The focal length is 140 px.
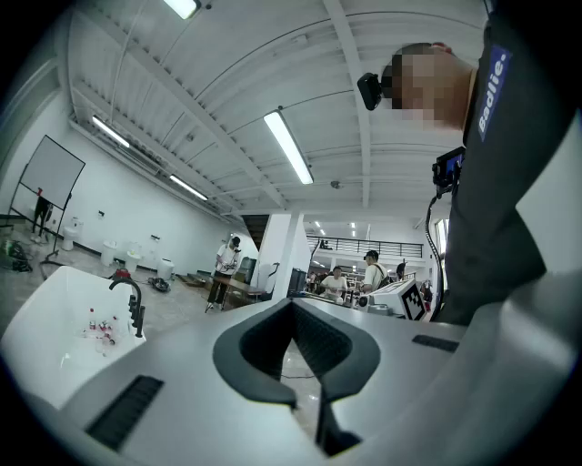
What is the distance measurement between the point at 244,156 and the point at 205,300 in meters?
3.428

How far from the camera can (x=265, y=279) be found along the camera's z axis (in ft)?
12.138

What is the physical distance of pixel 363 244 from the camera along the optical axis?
581.4 centimetres

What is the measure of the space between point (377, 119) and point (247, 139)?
1895 mm

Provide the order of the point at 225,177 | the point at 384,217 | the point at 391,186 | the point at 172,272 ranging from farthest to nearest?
1. the point at 172,272
2. the point at 225,177
3. the point at 384,217
4. the point at 391,186

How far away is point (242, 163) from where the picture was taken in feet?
7.333

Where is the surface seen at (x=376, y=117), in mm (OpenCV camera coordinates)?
(993, -1347, 1183)

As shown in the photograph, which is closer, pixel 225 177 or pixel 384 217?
pixel 384 217

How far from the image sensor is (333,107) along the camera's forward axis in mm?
1233

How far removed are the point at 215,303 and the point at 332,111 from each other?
13.912 ft

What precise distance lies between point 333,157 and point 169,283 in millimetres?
4970

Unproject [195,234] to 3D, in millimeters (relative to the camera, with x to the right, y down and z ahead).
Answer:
(-3588, 82, 4503)

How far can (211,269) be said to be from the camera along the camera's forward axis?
5147mm

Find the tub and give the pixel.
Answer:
(51, 342)

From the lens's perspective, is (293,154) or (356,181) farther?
(356,181)

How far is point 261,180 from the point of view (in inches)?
107.37

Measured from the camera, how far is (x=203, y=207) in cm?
443.4

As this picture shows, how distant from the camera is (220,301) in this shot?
288.2 cm
